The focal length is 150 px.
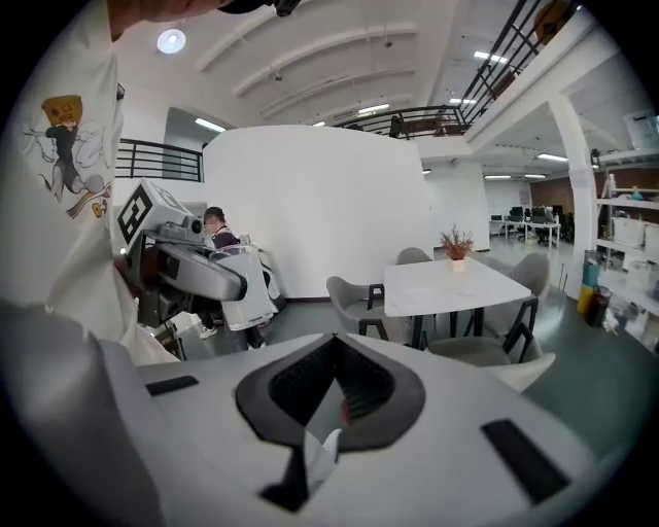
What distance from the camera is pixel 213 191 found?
271.8cm

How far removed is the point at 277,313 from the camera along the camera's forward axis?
2408mm

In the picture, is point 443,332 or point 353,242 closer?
point 443,332

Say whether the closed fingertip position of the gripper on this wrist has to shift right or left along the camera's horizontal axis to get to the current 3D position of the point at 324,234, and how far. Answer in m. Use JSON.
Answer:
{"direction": "left", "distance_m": 0.097}

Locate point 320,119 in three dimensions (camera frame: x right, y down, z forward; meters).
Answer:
(-0.478, -5.848, 5.291)

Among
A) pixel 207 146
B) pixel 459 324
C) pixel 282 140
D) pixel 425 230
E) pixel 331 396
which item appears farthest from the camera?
pixel 207 146

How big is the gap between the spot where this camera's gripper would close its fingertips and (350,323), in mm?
827

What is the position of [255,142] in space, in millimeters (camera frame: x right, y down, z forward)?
(-1359, -2061, 2234)

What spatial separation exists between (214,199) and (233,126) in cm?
313.7

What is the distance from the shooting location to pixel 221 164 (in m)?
2.528

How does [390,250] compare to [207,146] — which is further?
[207,146]

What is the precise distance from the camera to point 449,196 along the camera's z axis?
3.927 meters

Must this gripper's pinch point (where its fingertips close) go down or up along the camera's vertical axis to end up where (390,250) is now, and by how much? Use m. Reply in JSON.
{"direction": "up", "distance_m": 0.151}

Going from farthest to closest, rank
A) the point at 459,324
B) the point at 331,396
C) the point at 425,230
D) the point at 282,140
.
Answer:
1. the point at 282,140
2. the point at 425,230
3. the point at 459,324
4. the point at 331,396

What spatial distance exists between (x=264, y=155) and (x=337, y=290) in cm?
258.2

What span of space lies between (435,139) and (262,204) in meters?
3.969

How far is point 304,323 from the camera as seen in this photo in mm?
2015

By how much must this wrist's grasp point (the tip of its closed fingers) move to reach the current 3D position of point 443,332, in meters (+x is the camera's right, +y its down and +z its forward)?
(1.170, 0.735, 1.221)

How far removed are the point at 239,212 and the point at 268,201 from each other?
71.7 cm

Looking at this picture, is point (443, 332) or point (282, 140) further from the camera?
point (282, 140)

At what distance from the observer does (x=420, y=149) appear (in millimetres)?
2843

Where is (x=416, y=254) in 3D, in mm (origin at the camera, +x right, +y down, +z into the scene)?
(856, -31, 1461)

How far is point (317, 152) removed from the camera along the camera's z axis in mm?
2007

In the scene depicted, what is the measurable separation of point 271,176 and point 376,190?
167.9 centimetres

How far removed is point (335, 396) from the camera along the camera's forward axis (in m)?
1.021

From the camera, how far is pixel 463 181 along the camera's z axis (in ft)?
11.946

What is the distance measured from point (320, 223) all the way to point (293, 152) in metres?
1.212
